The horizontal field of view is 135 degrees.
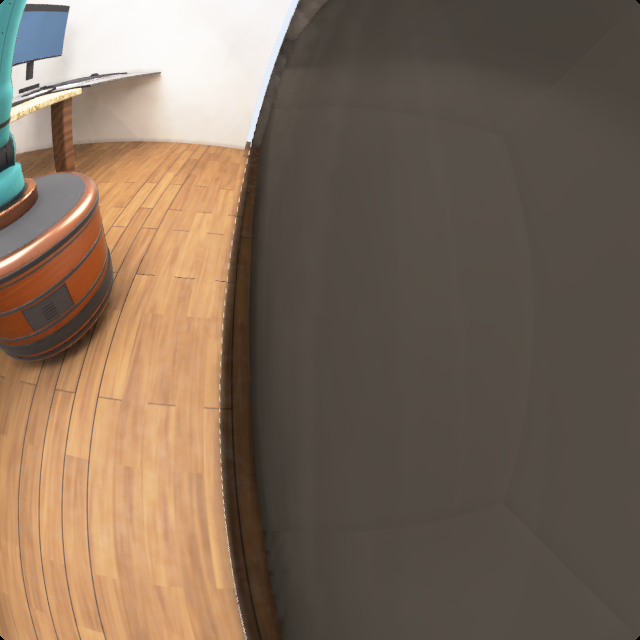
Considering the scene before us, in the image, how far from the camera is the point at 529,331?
0.259 ft

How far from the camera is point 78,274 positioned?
0.557 metres

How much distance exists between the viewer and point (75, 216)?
0.476m

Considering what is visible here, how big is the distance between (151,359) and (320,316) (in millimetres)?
751

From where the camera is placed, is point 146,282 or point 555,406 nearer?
point 555,406

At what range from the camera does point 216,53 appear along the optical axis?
1.377 metres

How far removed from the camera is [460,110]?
0.343 feet

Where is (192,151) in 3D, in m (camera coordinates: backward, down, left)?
(-1.894, -1.493, 1.130)

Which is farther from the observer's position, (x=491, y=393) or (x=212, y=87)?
(x=212, y=87)

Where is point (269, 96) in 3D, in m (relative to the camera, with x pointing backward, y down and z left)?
(-1.925, -2.118, 0.479)

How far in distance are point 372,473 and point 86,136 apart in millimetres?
3381

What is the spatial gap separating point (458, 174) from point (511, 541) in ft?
0.561

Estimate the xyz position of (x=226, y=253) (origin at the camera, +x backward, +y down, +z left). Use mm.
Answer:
(-1200, -314, 441)

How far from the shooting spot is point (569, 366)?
62 mm

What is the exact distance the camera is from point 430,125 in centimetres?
12.9

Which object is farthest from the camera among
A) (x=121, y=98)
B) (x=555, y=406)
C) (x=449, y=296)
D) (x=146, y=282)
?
(x=121, y=98)

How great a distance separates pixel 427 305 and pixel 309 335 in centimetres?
19.4

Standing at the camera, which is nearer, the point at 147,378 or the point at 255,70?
the point at 147,378

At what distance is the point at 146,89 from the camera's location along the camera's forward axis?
56.78 inches

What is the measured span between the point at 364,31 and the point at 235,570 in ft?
3.683

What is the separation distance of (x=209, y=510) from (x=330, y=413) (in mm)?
617

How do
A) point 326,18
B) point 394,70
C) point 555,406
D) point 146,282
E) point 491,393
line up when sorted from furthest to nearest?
point 146,282, point 326,18, point 394,70, point 491,393, point 555,406

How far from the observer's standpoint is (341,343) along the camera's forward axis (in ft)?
0.763
